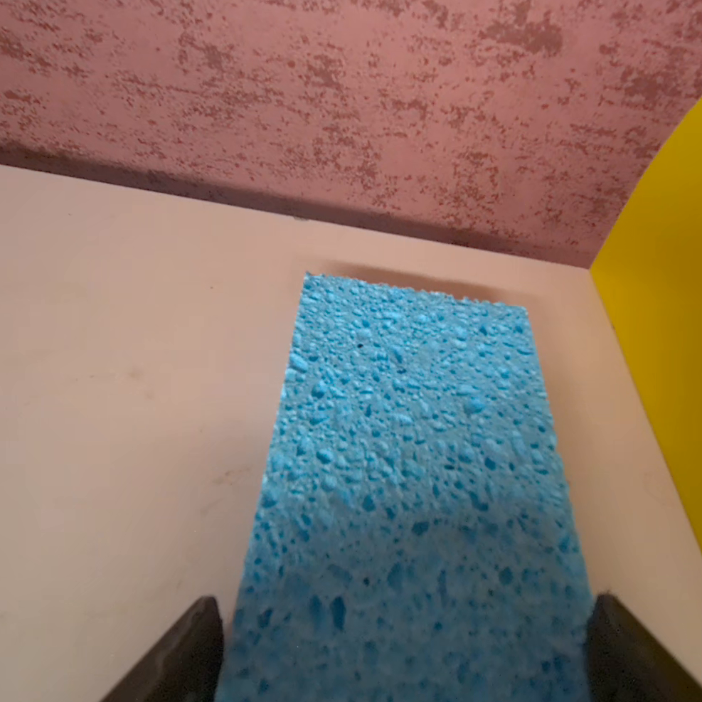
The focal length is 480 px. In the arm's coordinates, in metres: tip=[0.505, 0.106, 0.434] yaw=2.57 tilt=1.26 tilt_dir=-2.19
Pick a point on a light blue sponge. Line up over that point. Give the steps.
Light blue sponge: at (402, 676)
Where the gripper would land: (391, 629)
Offset right in the image ~ 0.003 m
Offset up in the image ~ -0.008 m
Image right, in the arm's axes = (cos(yaw), sin(yaw)) = (cos(2.57), sin(2.57)) = (-0.841, 0.541)
Image up, in the arm's axes = (-sin(yaw), cos(yaw)) = (-0.541, -0.841)
Move = offset right * image right + offset up * image up = 0.003 * (-0.841, 0.541) + (-0.008) * (-0.541, -0.841) = (0.002, 0.008) m
Goal = tip + move = (0.505, 0.106) + (0.002, 0.008) = (0.507, 0.114) m
Length of the move = sqrt(0.002**2 + 0.008**2) = 0.008 m
Lined up before the move (within 0.02 m)? 0.008 < 0.02, so yes
